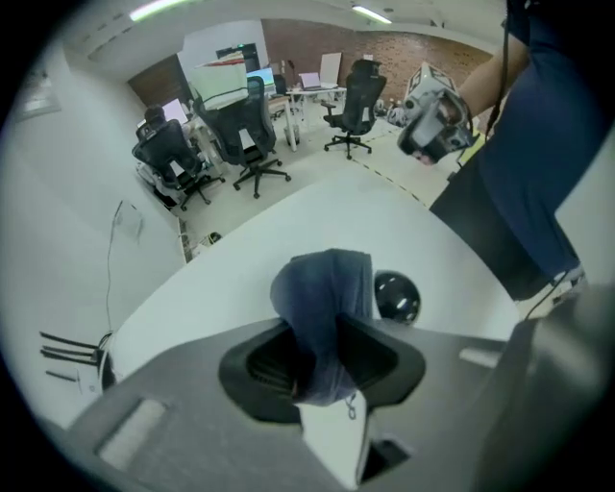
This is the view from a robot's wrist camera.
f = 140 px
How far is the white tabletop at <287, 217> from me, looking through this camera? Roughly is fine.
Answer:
Roughly 29 centimetres.
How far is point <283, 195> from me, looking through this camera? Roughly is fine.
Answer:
Roughly 138 centimetres.
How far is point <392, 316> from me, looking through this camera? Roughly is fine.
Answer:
Roughly 10 centimetres.
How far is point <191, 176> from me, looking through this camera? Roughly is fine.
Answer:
Roughly 119 centimetres.
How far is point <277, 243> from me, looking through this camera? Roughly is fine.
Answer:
Roughly 26 centimetres.
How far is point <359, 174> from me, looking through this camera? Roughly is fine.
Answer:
Roughly 34 centimetres.
